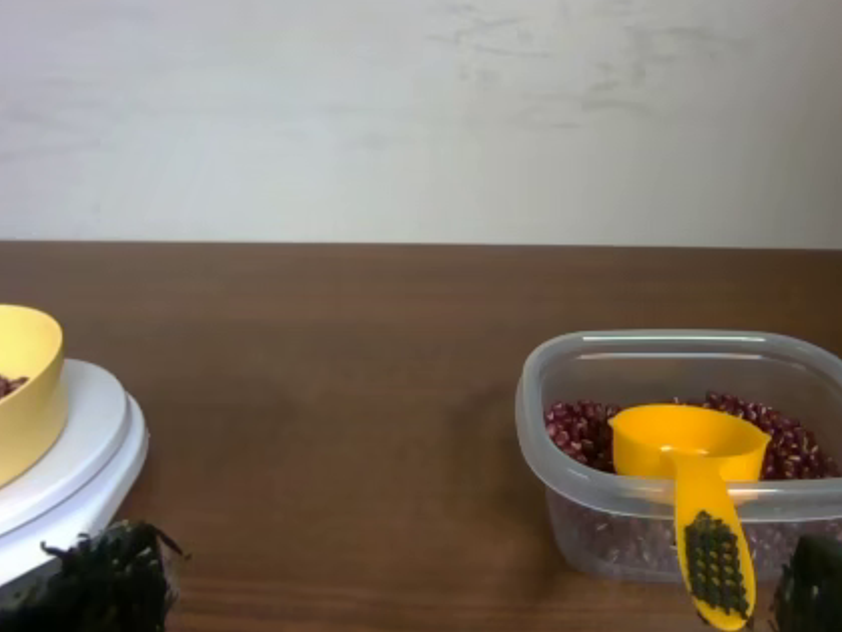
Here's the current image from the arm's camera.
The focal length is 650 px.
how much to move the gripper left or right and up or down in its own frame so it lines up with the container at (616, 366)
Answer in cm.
right 6.9 cm, down 9.0 cm

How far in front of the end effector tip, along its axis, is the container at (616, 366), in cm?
roughly 22.6 cm

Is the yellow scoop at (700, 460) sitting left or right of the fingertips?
right

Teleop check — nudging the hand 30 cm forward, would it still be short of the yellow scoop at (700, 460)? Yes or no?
no

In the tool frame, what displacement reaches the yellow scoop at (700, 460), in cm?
right 8.5 cm, down 8.2 cm, forward 13.6 cm

